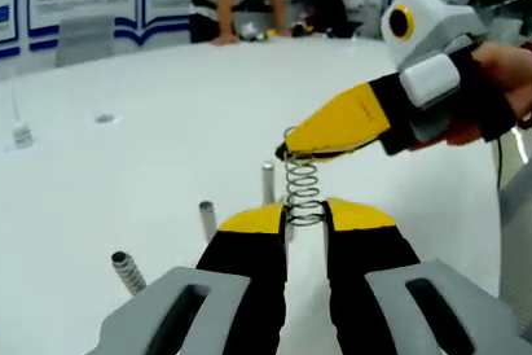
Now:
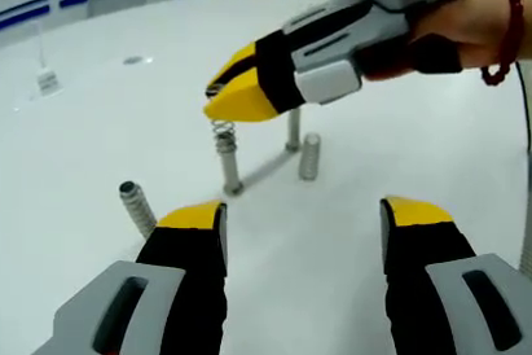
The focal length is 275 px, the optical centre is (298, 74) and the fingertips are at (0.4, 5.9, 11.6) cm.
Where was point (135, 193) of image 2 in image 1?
[127, 263]
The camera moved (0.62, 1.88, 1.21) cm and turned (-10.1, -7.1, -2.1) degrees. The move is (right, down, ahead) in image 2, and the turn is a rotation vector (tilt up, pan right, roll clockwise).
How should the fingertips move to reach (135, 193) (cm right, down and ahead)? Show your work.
Same point in image 1: (127, 263)
Lens distortion: too large to triangulate
Depth by eye ≈ 13.3 cm
Right of the camera ≈ -9.8 cm
Down from the camera ≈ 7.2 cm
Offset = (right, down, depth) - fingertips = (-9.8, 7.2, 13.3) - (0.4, 5.9, 11.6) = (-10.2, 1.3, 1.7) cm
Would the fingertips close on that exact spot? no
